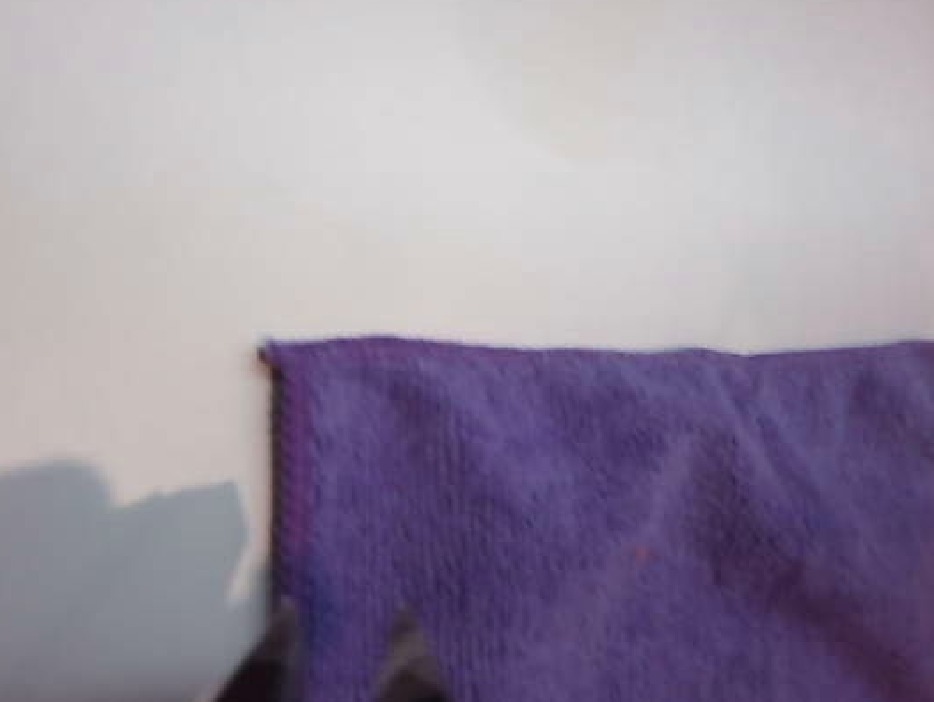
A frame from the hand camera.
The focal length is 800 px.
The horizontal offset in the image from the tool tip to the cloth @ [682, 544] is 7 cm to the right.
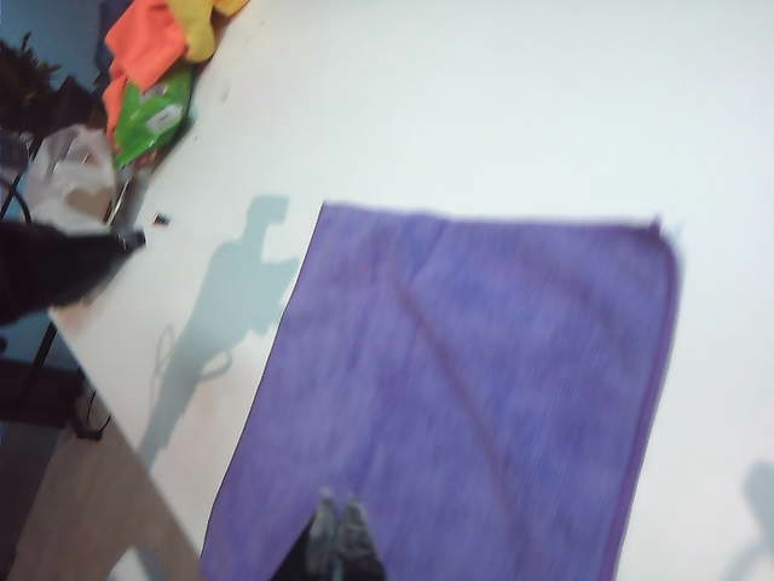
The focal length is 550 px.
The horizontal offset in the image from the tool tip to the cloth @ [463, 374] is 4 cm to the right.
